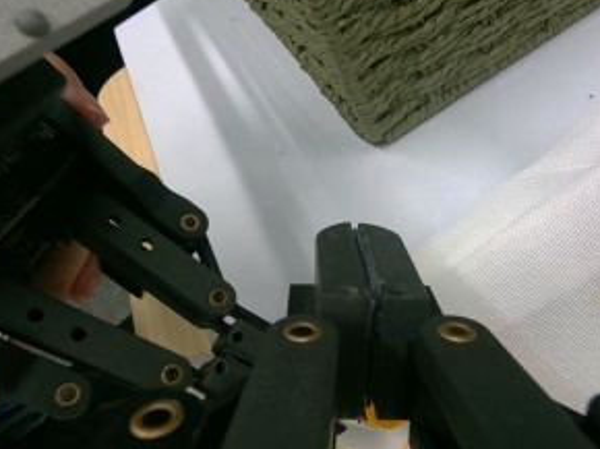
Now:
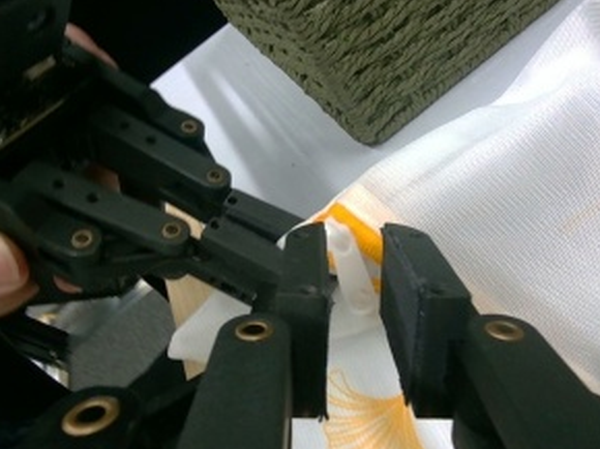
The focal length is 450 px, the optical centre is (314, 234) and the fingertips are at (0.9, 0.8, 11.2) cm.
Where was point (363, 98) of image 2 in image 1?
[376, 92]
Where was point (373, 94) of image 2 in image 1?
[388, 89]
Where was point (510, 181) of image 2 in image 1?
[546, 247]
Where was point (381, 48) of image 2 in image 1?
[406, 38]
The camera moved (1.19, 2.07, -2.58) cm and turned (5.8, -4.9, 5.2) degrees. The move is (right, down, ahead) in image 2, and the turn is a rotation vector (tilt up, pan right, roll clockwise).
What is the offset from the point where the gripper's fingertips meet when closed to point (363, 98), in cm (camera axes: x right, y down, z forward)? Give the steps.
Same point in image 1: (376, 92)
Lens distortion: small
Without the rotation = (376, 92) rotated by (-5.8, 4.9, -5.2) degrees = (403, 132)
Parallax in x = 403 - 363 = 40 px
Pixels from centre = 403 - 314 = 89 px
Depth = (focal length * move right - pixels from centre * move ahead) / parallax = (450 * 1.19 - 89 * (-2.58)) / 40 = (535.5 - (-229.62)) / 40 = 765.12 / 40 = 19.1 cm
Right of the camera = (x - centre x) * depth / focal length = (363 - 314) * 19.1 / 450 = 2.1 cm
Down from the camera = (y - centre y) * depth / focal length = (98 - 234) * 19.1 / 450 = -5.8 cm
Offset = (right, down, depth) - fingertips = (2.1, -5.8, 19.1) - (0.9, 0.8, 11.2) = (1.2, -6.6, 7.9) cm
Between the fingers? no
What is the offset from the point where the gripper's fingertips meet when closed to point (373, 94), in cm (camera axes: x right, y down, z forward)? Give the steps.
Same point in image 1: (388, 89)
Lens distortion: small
Without the rotation = (388, 89) rotated by (-5.8, 4.9, -5.2) degrees = (414, 128)
Parallax in x = 414 - 373 = 41 px
Pixels from centre = 414 - 314 = 100 px
Depth = (focal length * move right - pixels from centre * move ahead) / parallax = (450 * 1.19 - 100 * (-2.58)) / 41 = (535.5 - (-258)) / 41 = 793.5 / 41 = 19.4 cm
Right of the camera = (x - centre x) * depth / focal length = (373 - 314) * 19.4 / 450 = 2.5 cm
Down from the camera = (y - centre y) * depth / focal length = (94 - 234) * 19.4 / 450 = -6.0 cm
Offset = (right, down, depth) - fingertips = (2.5, -6.0, 19.4) - (0.9, 0.8, 11.2) = (1.6, -6.8, 8.2) cm
Between the fingers? no
